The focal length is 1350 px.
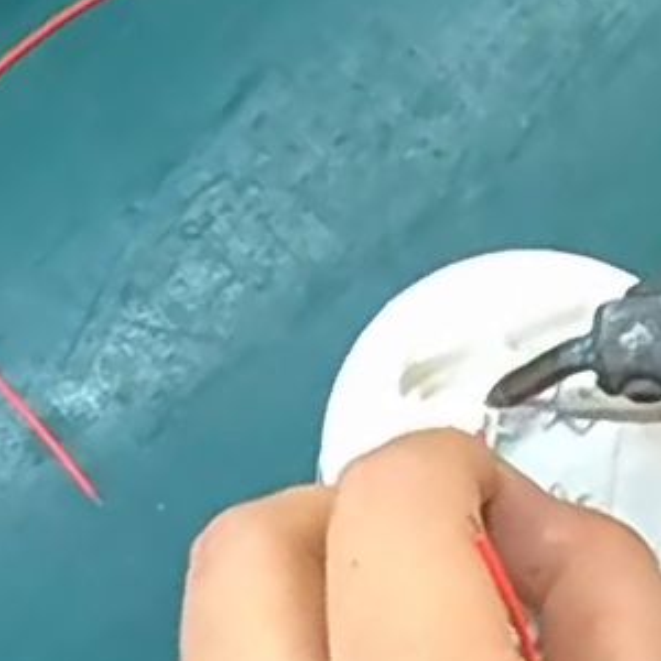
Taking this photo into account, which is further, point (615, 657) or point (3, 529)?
point (3, 529)

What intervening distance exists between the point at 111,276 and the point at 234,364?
3.3cm

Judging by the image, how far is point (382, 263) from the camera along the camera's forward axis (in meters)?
0.289

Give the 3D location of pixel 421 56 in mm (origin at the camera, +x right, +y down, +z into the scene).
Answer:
(20, -61, 300)

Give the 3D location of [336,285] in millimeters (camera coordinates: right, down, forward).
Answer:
(1, -10, 287)

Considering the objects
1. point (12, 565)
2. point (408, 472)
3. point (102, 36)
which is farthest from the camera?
point (102, 36)

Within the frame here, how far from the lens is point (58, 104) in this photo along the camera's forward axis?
29.5cm

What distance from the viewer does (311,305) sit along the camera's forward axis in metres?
0.286

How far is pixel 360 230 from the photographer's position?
0.953ft

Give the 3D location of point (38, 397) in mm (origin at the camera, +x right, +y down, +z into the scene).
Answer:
(-61, 14, 280)

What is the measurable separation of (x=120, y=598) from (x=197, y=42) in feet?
0.398

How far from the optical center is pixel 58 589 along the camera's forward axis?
270mm

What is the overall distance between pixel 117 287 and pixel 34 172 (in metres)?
0.032

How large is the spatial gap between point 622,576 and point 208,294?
0.129m

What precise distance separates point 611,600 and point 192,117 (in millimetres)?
157

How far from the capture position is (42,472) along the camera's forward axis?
27.6 centimetres

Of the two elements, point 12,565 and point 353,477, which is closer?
point 353,477

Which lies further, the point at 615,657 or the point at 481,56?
the point at 481,56

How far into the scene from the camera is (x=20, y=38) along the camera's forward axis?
29.8 cm

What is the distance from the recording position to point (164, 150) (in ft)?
0.963

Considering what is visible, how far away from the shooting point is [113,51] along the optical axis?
0.976ft

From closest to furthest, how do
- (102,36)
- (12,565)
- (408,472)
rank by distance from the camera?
(408,472)
(12,565)
(102,36)

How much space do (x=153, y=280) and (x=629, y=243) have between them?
0.102 metres
